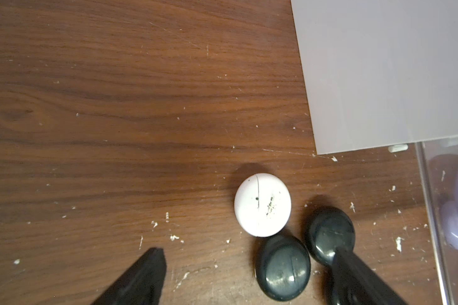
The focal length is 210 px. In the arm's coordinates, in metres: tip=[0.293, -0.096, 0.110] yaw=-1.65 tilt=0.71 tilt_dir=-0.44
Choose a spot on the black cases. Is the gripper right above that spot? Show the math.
Black cases: pixel (284, 268)
Spot straight below the gripper: (215, 212)
Error right in the picture ≈ 0.053 m
Error up in the picture ≈ -0.039 m
Picture right, in the arm's axes = (cos(yaw), sin(yaw)) = (cos(-1.65), sin(-1.65)) = (-0.079, -0.997)
Picture up, in the arm's axes = (-sin(yaw), cos(yaw)) = (0.997, -0.079)
Move = error right × picture right + error up × picture up = 0.053 × (-0.079, -0.997) + (-0.039) × (0.997, -0.079) = (-0.043, -0.050) m
Goal = tip + move = (0.293, -0.096) + (-0.043, -0.050) = (0.250, -0.146) m
Distance to move = √((-0.043)² + (-0.050)²) = 0.066 m
Lined up (within 0.02 m)? 0.066 ≥ 0.02, so no
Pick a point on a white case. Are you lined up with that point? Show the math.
White case: pixel (262, 204)
Spot straight below the gripper: (215, 212)
Error right in the picture ≈ 0.034 m
Error up in the picture ≈ 0.008 m
Picture right, in the arm's axes = (cos(yaw), sin(yaw)) = (cos(-1.65), sin(-1.65)) = (-0.079, -0.997)
Picture up, in the arm's axes = (-sin(yaw), cos(yaw)) = (0.997, -0.079)
Move = error right × picture right + error up × picture up = 0.034 × (-0.079, -0.997) + 0.008 × (0.997, -0.079) = (0.005, -0.035) m
Goal = tip + move = (0.293, -0.096) + (0.005, -0.035) = (0.298, -0.131) m
Distance to move = √(0.005² + (-0.035)²) = 0.035 m
Lined up (within 0.02 m)? 0.035 ≥ 0.02, so no
